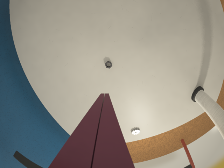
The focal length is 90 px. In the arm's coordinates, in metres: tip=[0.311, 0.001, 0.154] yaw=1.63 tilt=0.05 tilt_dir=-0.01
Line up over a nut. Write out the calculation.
Nut: pixel (108, 66)
Spot straight below the gripper: (109, 63)
Offset right in the picture ≈ -0.005 m
Offset up in the picture ≈ -0.012 m
Picture right, in the arm's axes = (cos(yaw), sin(yaw)) = (cos(1.63), sin(1.63)) = (-0.059, 0.998)
Picture up, in the arm's axes = (-sin(yaw), cos(yaw)) = (-0.998, -0.059)
Move = offset right * picture right + offset up * picture up = -0.005 * (-0.059, 0.998) + (-0.012) * (-0.998, -0.059) = (0.012, -0.004) m
Goal = tip + move = (0.311, 0.001) + (0.012, -0.004) = (0.323, -0.003) m
Distance to move = sqrt(0.012^2 + (-0.004)^2) = 0.013 m
Lined up before the move (within 0.02 m)? 0.013 < 0.02, so yes
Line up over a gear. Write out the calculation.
Gear: pixel (135, 131)
Spot straight below the gripper: (109, 63)
Offset right in the picture ≈ 0.132 m
Offset up in the picture ≈ -0.347 m
Picture right, in the arm's axes = (cos(yaw), sin(yaw)) = (cos(1.63), sin(1.63)) = (-0.059, 0.998)
Picture up, in the arm's axes = (-sin(yaw), cos(yaw)) = (-0.998, -0.059)
Move = offset right * picture right + offset up * picture up = 0.132 * (-0.059, 0.998) + (-0.347) * (-0.998, -0.059) = (0.339, 0.152) m
Goal = tip + move = (0.311, 0.001) + (0.339, 0.152) = (0.650, 0.153) m
Distance to move = sqrt(0.339^2 + 0.152^2) = 0.372 m
Lined up before the move (within 0.02 m)? 0.372 >= 0.02, so no
